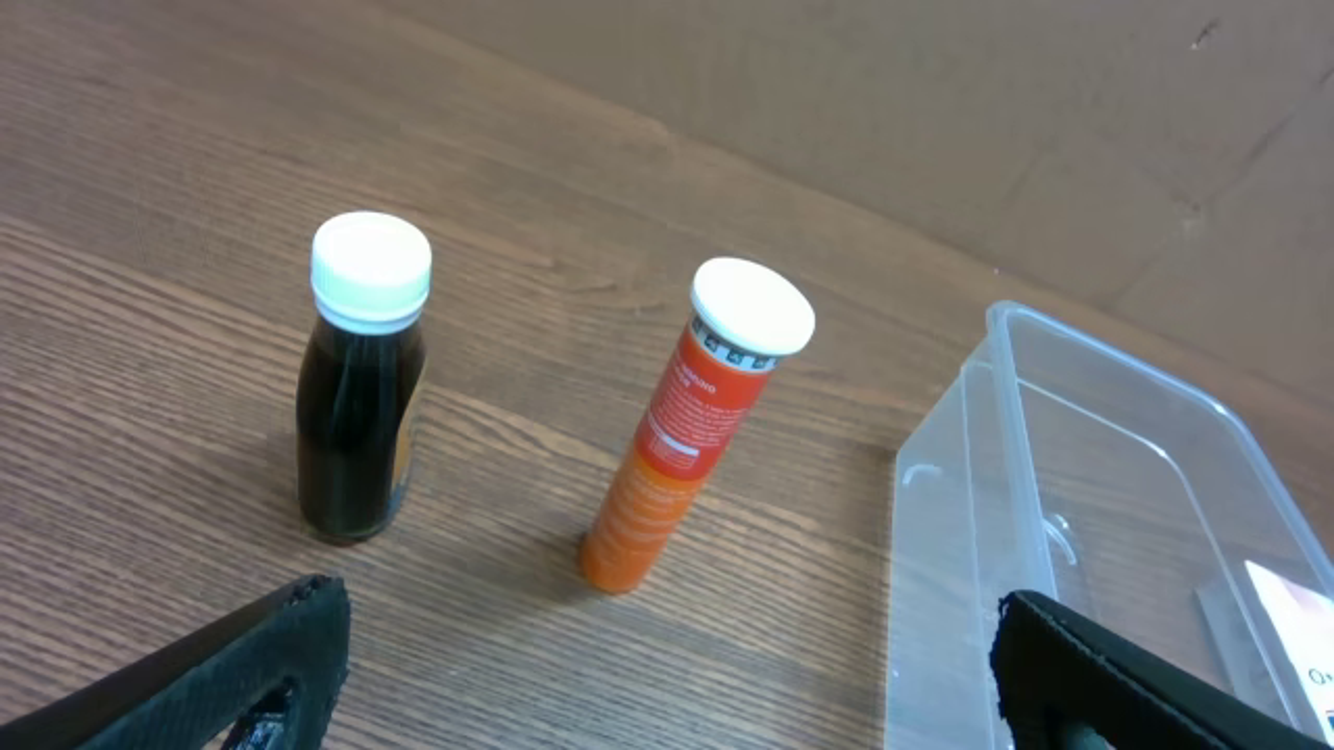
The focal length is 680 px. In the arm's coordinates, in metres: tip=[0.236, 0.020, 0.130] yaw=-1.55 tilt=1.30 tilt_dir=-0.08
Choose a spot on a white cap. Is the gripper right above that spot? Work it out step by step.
White cap: at (367, 248)
Spot straight below the gripper: below the picture
Gap right in the picture ~ -0.072 m
Gap up in the picture ~ 0.104 m
Picture right, in the arm's axes = (cos(yaw), sin(yaw)) = (cos(-1.55), sin(-1.55)) = (0.021, -1.000)
Picture up, in the arm's axes = (-sin(yaw), cos(yaw)) = (1.000, 0.021)
Move = gap right * picture right + gap up * picture up = -0.072 * (0.021, -1.000) + 0.104 * (1.000, 0.021) = (0.102, 0.074) m
Target = tip + move = (0.236, 0.020) + (0.102, 0.074) = (0.338, 0.094) m
Length of the move = sqrt(0.102**2 + 0.074**2) = 0.126 m
Lined up (within 0.02 m)? 0.126 >= 0.02, so no
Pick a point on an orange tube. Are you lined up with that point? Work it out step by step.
Orange tube: at (753, 323)
Spot straight below the gripper: below the picture
Gap right in the picture ~ 0.024 m
Gap up in the picture ~ 0.084 m
Picture right, in the arm's axes = (cos(yaw), sin(yaw)) = (cos(-1.55), sin(-1.55)) = (0.021, -1.000)
Picture up, in the arm's axes = (-sin(yaw), cos(yaw)) = (1.000, 0.021)
Move = gap right * picture right + gap up * picture up = 0.024 * (0.021, -1.000) + 0.084 * (1.000, 0.021) = (0.085, -0.022) m
Target = tip + move = (0.236, 0.020) + (0.085, -0.022) = (0.321, -0.002) m
Length of the move = sqrt(0.085**2 + (-0.022)**2) = 0.088 m
Lined up (within 0.02 m)? 0.088 >= 0.02, so no
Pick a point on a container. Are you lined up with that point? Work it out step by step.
Container: at (1091, 492)
Spot straight below the gripper: below the picture
Gap right in the picture ~ 0.285 m
Gap up in the picture ~ 0.181 m
Picture right, in the arm's axes = (cos(yaw), sin(yaw)) = (cos(-1.55), sin(-1.55)) = (0.021, -1.000)
Picture up, in the arm's axes = (-sin(yaw), cos(yaw)) = (1.000, 0.021)
Move = gap right * picture right + gap up * picture up = 0.285 * (0.021, -1.000) + 0.181 * (1.000, 0.021) = (0.187, -0.281) m
Target = tip + move = (0.236, 0.020) + (0.187, -0.281) = (0.423, -0.261) m
Length of the move = sqrt(0.187**2 + (-0.281)**2) = 0.338 m
Lined up (within 0.02 m)? 0.338 >= 0.02, so no
